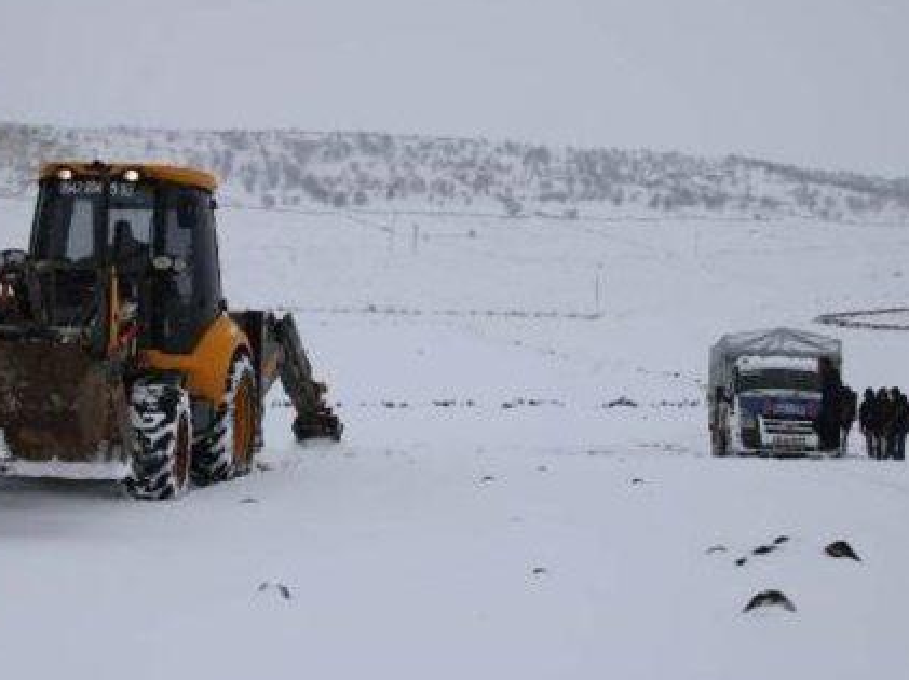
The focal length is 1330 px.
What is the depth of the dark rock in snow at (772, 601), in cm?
635.2
